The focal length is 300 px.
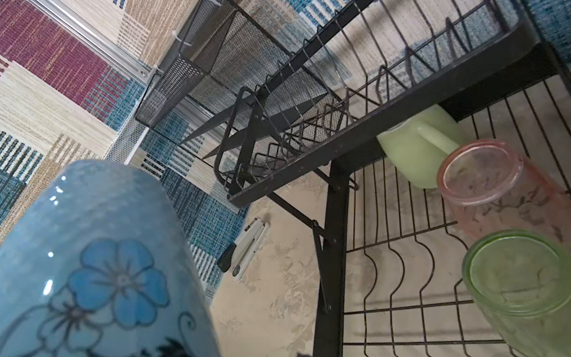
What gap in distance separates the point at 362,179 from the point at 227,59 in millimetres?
356

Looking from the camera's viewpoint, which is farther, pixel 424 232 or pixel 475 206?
pixel 424 232

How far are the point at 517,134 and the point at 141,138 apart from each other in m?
0.648

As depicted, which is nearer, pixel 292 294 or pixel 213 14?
pixel 213 14

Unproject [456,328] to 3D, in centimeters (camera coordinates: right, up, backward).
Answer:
(17.6, -15.0, -35.9)

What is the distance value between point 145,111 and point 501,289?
0.606 metres

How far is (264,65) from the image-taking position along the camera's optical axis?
633 millimetres

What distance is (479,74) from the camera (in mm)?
209

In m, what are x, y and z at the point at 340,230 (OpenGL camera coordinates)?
(0.081, -0.077, -0.501)

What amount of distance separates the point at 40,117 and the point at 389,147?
71.6cm

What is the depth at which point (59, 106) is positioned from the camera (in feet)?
2.082

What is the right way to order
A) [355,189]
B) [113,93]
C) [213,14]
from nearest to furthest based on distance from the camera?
[213,14], [355,189], [113,93]

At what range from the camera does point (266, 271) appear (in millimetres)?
654

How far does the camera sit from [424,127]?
39.3cm

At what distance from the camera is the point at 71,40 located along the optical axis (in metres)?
0.671

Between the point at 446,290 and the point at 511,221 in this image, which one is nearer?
the point at 511,221

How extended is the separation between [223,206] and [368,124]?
69.5 cm

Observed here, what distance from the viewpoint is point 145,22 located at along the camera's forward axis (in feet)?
2.037

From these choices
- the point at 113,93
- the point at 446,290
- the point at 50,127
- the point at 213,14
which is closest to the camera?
the point at 446,290

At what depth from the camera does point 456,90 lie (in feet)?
0.714

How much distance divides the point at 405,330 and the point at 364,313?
0.050 m

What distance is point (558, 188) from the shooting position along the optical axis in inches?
13.09

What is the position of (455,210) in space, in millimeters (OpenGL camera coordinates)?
(158, -30, -333)
